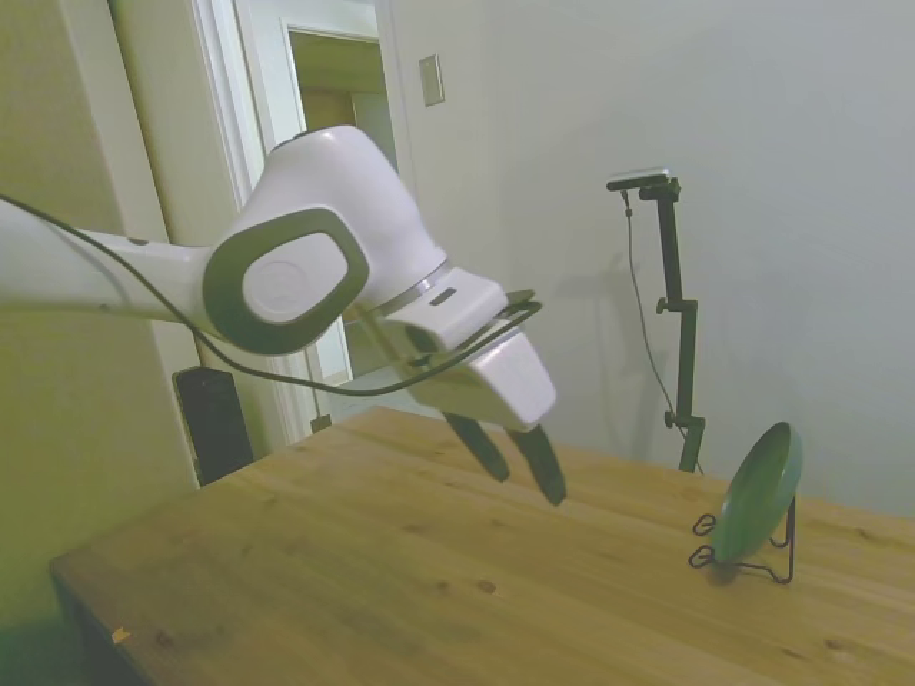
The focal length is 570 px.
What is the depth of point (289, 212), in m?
0.381
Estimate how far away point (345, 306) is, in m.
0.398
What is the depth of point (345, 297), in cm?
39.2
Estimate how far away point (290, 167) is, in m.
0.392
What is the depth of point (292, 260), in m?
0.369
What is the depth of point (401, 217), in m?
0.417
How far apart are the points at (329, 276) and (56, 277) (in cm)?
19.9
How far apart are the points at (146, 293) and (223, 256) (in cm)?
12.2
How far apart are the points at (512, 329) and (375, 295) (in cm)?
10.6
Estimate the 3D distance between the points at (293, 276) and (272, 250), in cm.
2.1
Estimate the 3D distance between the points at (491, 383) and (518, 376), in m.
0.021
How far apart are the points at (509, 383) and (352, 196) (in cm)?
17.3
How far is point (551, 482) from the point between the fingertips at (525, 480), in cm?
5.2
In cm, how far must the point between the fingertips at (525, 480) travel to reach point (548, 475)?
5.6
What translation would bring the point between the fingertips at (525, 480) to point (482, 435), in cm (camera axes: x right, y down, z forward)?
-3.9, -3.9, 2.4
